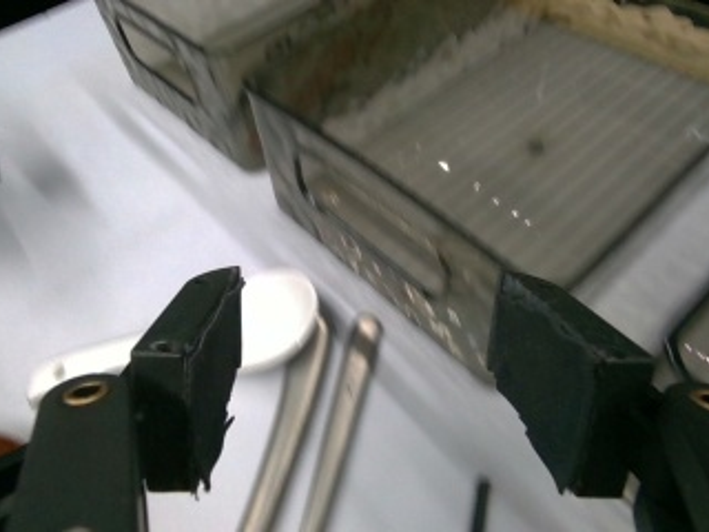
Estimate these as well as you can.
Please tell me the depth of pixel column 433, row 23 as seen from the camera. Depth: 269 millimetres.
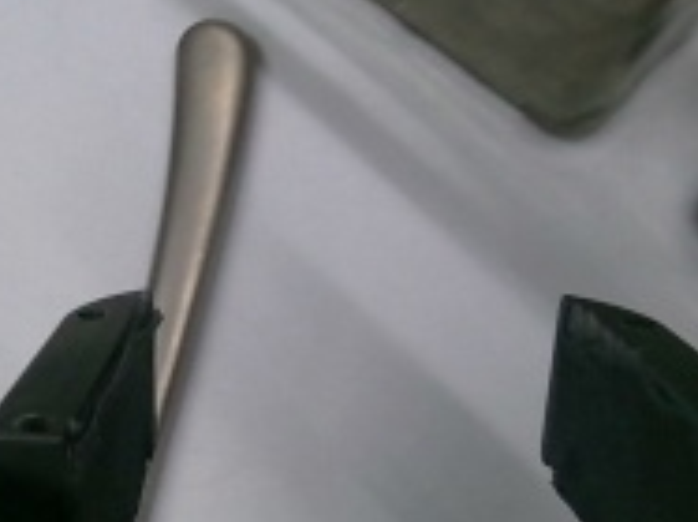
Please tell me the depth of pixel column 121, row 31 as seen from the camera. Depth: 191 millimetres.
